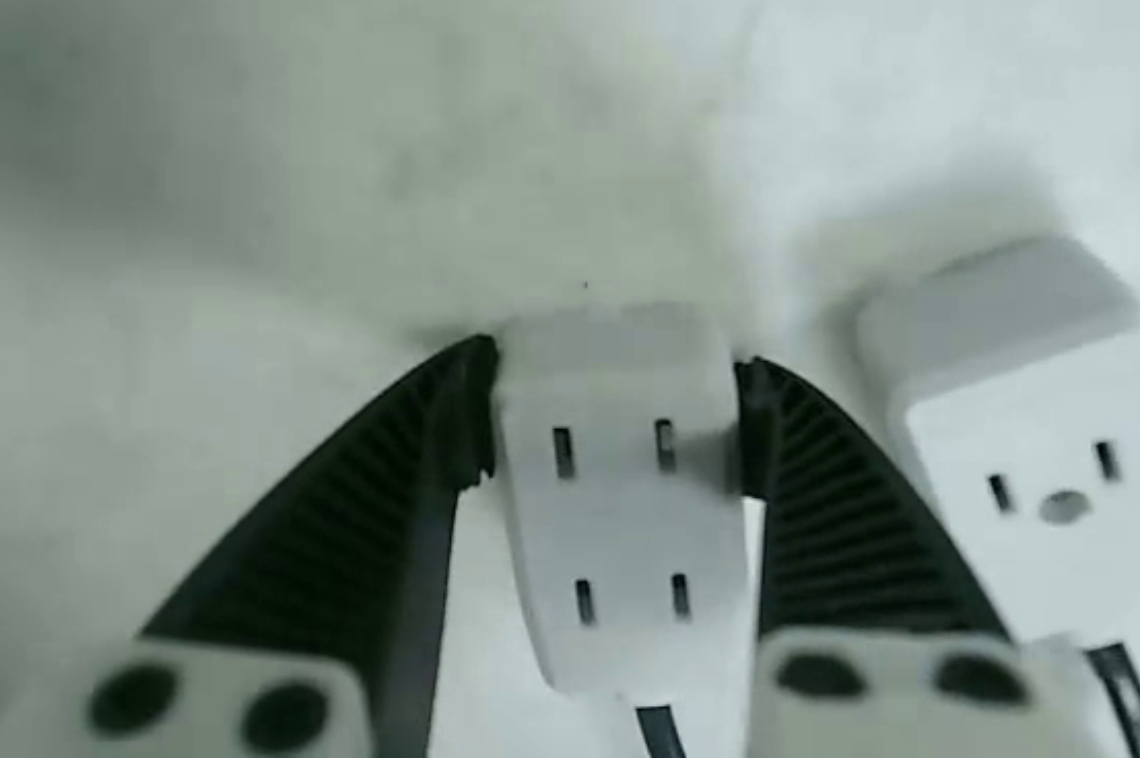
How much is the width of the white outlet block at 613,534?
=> 3.1cm
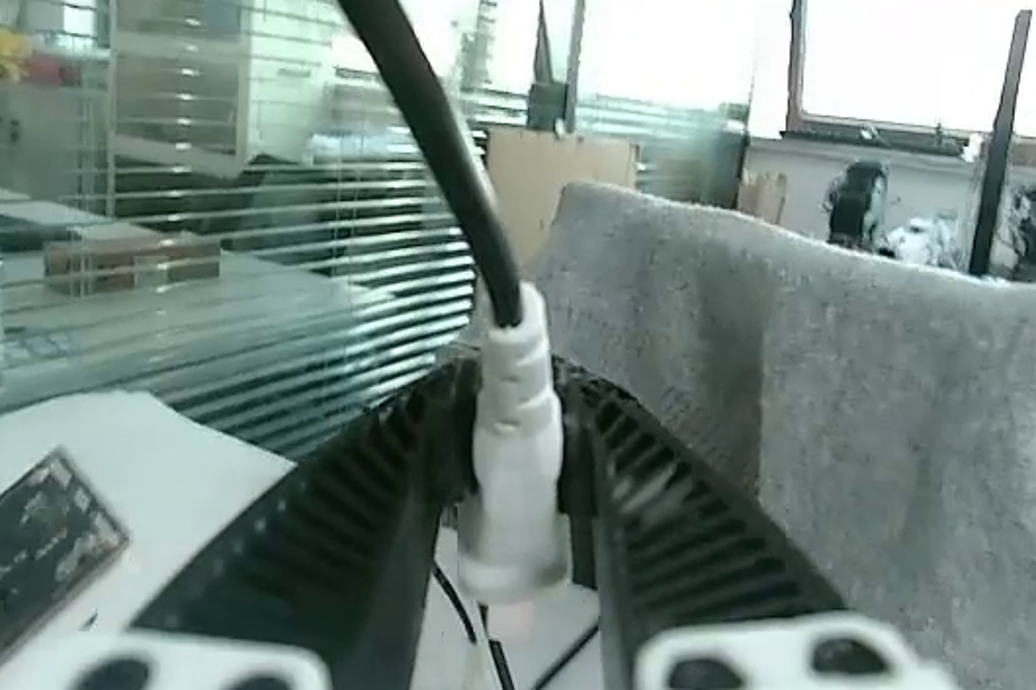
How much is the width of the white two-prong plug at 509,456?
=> 1.2cm
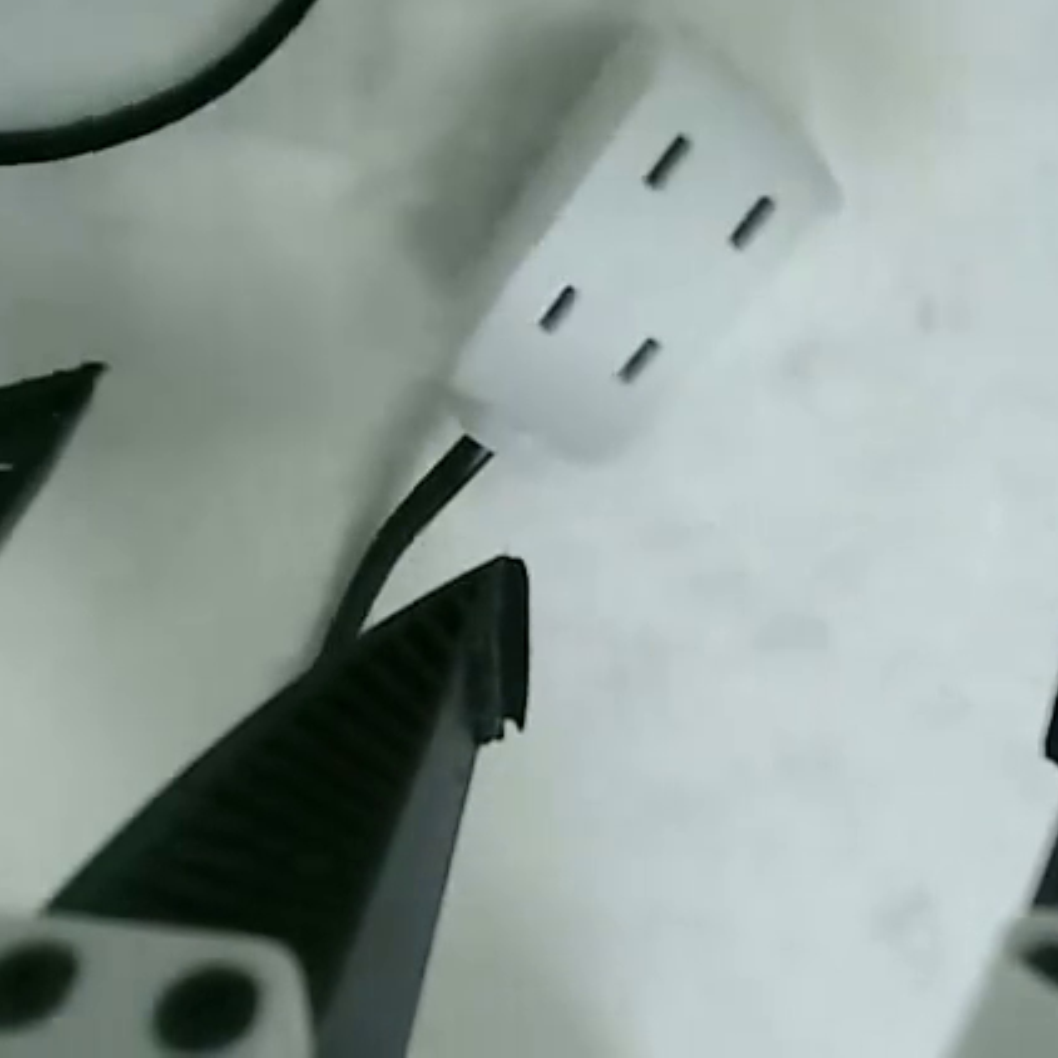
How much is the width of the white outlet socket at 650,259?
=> 3.2cm
